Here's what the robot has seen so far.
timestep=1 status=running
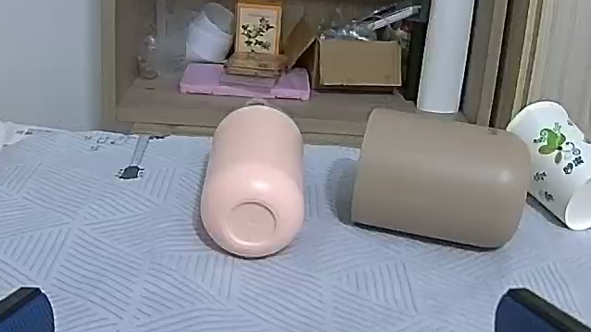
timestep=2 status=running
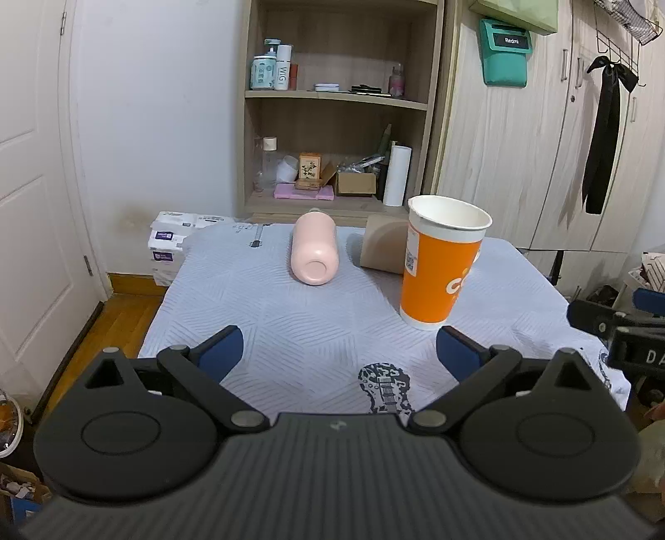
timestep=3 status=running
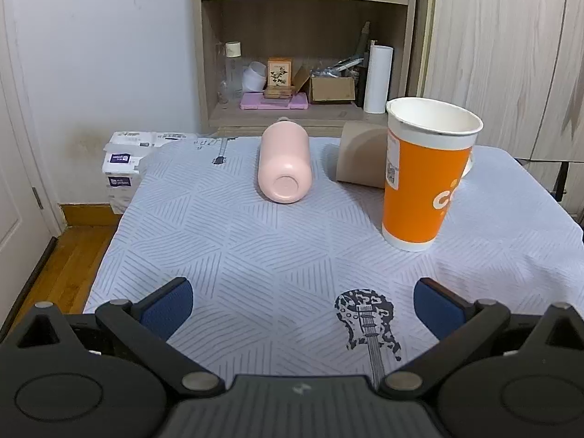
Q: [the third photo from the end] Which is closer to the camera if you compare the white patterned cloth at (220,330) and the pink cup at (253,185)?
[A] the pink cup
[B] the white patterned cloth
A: B
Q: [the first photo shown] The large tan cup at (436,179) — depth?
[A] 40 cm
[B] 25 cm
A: A
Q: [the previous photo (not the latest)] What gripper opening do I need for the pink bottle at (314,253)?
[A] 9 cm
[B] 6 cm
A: B
